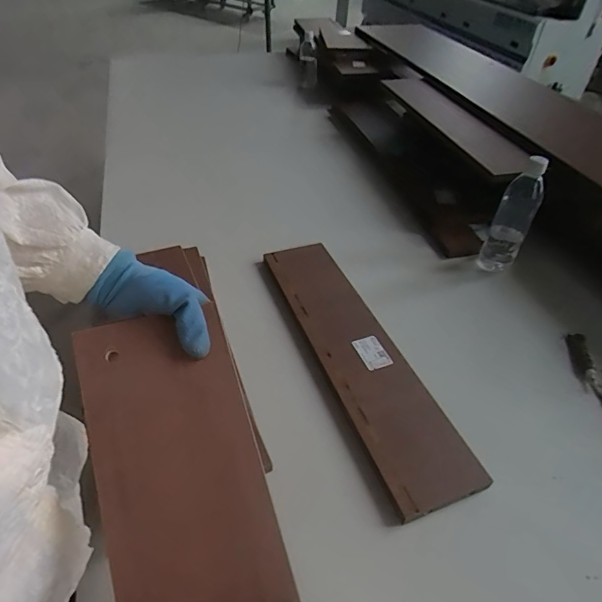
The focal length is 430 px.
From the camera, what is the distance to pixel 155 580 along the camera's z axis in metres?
0.342

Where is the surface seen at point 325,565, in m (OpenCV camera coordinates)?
(0.027, 0.294, 0.479)

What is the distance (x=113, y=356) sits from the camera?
1.326 ft

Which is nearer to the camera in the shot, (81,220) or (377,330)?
(81,220)

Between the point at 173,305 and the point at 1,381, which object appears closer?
the point at 1,381

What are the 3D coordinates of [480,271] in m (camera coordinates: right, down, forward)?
(0.367, -0.061, 0.880)

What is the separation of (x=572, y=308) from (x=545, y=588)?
2.065ft

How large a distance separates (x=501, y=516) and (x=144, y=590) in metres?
0.415

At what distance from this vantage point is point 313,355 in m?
0.652

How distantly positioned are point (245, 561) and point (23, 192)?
374 millimetres

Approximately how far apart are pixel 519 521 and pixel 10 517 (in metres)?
0.533

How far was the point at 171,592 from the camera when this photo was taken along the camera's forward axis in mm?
340

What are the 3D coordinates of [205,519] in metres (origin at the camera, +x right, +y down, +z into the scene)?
(-0.082, 0.188, 0.369)

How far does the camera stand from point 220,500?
0.378 m

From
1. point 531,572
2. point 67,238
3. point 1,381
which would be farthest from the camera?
point 531,572

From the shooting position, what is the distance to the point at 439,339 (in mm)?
817

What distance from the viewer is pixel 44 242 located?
38.2 cm

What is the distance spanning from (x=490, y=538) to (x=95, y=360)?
19.00 inches

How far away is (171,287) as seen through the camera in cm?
41.1

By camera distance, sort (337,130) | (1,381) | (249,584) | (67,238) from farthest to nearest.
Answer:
(337,130)
(67,238)
(249,584)
(1,381)

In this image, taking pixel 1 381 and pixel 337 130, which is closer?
pixel 1 381

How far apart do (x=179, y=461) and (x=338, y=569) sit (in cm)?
23.5

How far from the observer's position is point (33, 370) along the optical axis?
26.3 cm
